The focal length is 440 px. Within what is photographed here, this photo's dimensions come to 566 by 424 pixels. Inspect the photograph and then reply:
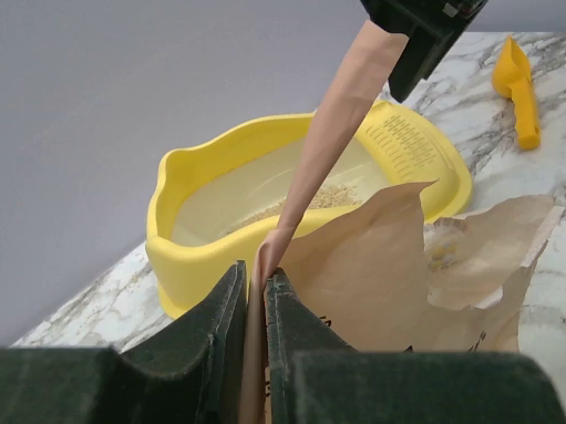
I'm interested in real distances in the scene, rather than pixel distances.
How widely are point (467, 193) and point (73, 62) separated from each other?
557 mm

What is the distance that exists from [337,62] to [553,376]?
688 millimetres

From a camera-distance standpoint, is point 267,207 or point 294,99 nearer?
point 267,207

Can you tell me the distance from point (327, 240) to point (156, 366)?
102 mm

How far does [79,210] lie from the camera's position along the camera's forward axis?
2.266ft

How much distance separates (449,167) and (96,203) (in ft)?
1.774

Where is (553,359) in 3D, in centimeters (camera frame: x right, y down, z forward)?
(22.1, 12.1, 35.3)

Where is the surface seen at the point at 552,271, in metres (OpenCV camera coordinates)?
(0.255, 0.057, 0.410)

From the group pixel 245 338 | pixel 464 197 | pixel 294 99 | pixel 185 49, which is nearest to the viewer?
pixel 245 338

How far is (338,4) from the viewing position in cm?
83.0

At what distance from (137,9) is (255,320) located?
2.129 ft

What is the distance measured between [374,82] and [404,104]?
647 millimetres

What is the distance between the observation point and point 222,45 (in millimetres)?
732

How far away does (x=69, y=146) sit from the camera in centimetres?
65.3

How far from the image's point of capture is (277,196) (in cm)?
66.2

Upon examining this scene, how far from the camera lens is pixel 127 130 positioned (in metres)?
0.692

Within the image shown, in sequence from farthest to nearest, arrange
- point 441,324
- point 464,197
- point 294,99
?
point 294,99 > point 464,197 > point 441,324

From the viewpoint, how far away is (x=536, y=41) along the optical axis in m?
0.721

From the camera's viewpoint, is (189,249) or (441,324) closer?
(441,324)

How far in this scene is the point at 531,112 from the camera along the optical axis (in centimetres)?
55.0

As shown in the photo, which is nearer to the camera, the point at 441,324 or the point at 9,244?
the point at 441,324

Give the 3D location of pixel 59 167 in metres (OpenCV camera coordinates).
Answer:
(-0.341, -0.067, 0.654)

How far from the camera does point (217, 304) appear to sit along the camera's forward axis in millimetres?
107
